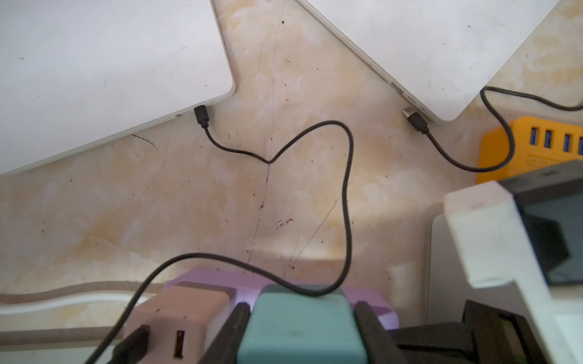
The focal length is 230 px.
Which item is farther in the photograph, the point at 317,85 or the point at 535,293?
the point at 317,85

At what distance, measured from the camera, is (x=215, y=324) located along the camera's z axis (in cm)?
11.5

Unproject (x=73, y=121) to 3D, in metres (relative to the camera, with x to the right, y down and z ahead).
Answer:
(-0.178, -0.046, 0.195)

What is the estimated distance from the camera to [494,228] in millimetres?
77

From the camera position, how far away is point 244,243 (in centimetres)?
18.6

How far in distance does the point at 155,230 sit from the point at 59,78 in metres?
0.145

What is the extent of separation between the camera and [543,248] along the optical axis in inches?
2.79

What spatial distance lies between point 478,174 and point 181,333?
0.730 ft

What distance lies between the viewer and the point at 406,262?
6.90 inches

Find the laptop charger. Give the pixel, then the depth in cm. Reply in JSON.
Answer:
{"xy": [299, 332], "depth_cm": 7.5}

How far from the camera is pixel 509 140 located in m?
0.151

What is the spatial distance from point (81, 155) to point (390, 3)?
288 mm

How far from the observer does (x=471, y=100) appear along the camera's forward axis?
17.3 centimetres

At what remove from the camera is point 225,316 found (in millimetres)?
125

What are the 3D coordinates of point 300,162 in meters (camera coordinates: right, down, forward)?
(0.008, -0.015, 0.190)

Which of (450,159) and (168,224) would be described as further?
(168,224)

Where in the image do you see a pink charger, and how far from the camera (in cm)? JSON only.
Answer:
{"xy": [178, 319], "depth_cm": 11.0}

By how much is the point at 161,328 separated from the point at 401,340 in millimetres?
126

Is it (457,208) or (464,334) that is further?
(464,334)
